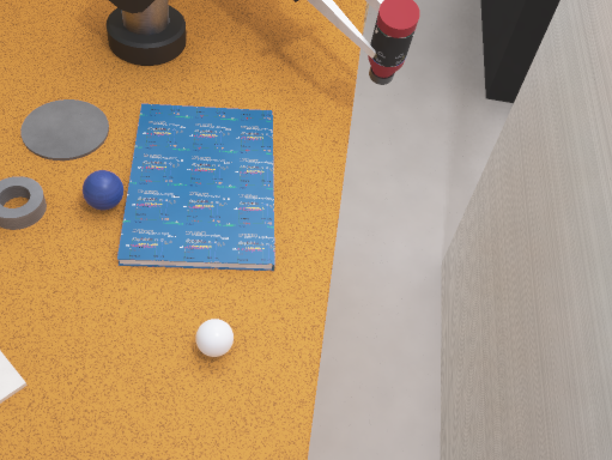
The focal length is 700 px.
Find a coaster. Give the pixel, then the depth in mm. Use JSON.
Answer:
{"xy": [65, 129], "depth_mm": 815}

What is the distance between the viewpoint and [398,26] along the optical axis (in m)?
0.727

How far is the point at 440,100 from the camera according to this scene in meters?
2.109

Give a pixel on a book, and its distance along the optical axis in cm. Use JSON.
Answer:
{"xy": [200, 189], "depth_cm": 77.1}

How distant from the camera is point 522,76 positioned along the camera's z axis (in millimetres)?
2053

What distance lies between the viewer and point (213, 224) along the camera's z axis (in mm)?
743

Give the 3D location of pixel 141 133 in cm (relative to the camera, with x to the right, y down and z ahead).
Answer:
(-19.2, -11.3, 81.5)

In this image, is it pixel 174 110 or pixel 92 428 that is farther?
pixel 174 110

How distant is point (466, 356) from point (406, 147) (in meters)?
0.776

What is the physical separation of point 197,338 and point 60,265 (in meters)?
0.172

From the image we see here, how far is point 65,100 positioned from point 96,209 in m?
0.187

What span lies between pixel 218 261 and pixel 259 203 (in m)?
0.091

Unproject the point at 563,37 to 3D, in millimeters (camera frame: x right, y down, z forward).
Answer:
(402, -300, 1106)

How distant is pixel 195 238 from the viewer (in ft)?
2.389

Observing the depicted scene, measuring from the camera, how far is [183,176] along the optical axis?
780 mm

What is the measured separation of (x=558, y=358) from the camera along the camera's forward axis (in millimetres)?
905

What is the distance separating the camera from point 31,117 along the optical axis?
82.2cm
